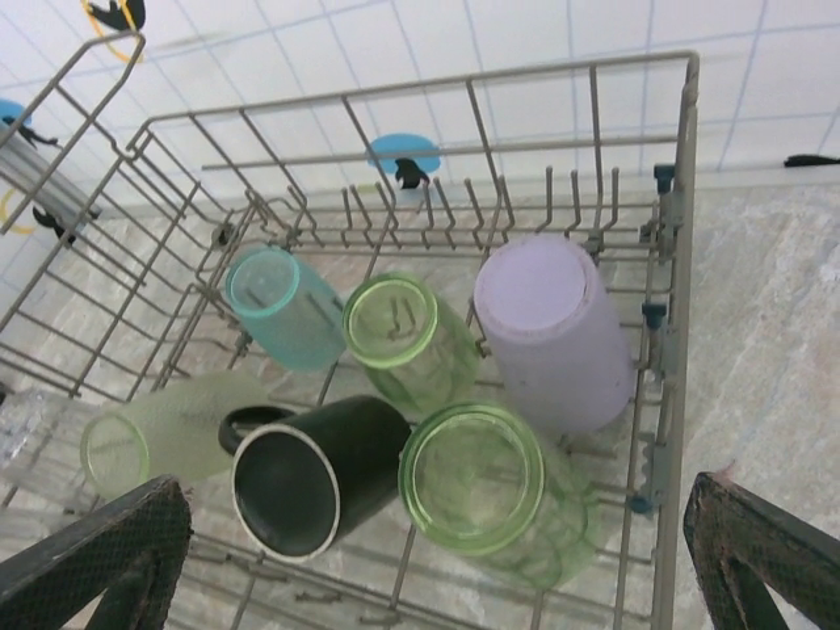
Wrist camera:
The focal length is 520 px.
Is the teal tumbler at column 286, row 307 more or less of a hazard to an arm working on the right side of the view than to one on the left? less
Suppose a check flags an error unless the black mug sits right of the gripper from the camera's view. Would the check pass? no
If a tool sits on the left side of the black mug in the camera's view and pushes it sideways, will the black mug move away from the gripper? no
